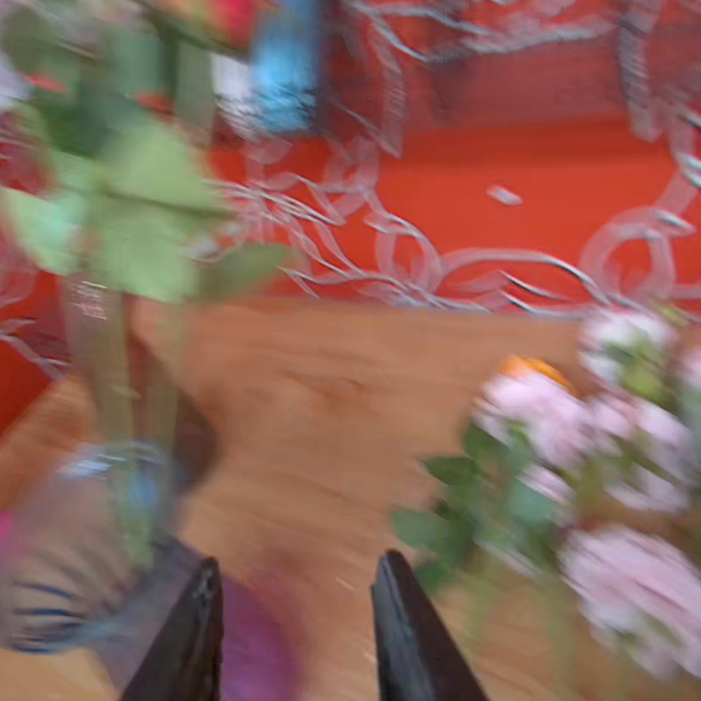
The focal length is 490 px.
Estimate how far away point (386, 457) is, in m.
0.486
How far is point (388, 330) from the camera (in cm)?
62.8
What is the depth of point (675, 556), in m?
0.302
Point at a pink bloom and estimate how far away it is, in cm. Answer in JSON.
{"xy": [649, 606], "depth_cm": 28.6}
